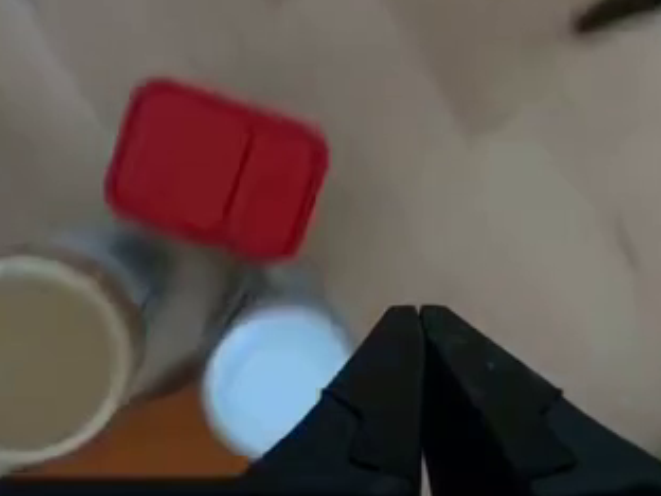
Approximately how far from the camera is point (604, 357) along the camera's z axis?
33.8cm

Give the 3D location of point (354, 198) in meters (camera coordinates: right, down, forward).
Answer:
(0.011, -0.023, 0.312)

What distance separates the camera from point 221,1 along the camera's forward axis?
0.29 metres

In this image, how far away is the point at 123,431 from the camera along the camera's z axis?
308 millimetres

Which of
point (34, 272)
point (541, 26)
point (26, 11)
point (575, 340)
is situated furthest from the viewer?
point (575, 340)

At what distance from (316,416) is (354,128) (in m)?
0.25

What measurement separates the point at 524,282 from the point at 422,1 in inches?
5.47

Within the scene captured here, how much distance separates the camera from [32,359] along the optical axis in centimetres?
19.4

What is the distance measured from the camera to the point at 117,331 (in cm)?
19.5

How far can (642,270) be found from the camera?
33.4cm

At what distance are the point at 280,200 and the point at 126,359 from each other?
6.8cm

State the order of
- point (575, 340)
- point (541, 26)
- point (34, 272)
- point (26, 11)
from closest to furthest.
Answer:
point (34, 272)
point (26, 11)
point (541, 26)
point (575, 340)

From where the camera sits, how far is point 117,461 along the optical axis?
0.31 meters

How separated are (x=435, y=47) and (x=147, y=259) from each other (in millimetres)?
155

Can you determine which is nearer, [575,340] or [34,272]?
[34,272]

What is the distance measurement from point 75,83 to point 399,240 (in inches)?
6.13

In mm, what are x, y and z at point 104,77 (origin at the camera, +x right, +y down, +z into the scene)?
(-95, -72, 291)

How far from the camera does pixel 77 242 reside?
231 mm

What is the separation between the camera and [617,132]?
1.056 ft

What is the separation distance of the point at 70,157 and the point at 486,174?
0.18 m

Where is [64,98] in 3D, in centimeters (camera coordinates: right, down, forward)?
(-11.1, -6.3, 29.0)

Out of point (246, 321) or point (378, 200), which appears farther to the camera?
point (378, 200)

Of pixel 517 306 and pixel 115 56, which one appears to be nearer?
pixel 115 56
